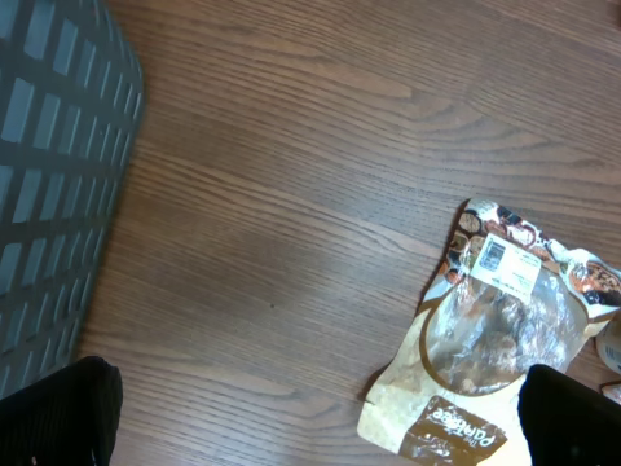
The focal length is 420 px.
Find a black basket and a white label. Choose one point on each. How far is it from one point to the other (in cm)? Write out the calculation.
Black basket: pixel (23, 88), depth ~ 17.9 cm
White label: pixel (506, 267), depth ~ 34.7 cm
Gap in the image plane ~ 29.7 cm
Depth gap = 34.7 - 17.9 = 16.8 cm
Straight-line distance = sqrt(gap in the image plane**2 + depth gap**2) = sqrt(29.7**2 + 16.8**2) = 34.1 cm
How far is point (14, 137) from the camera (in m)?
0.183
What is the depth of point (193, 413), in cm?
37.3
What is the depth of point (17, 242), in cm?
21.0
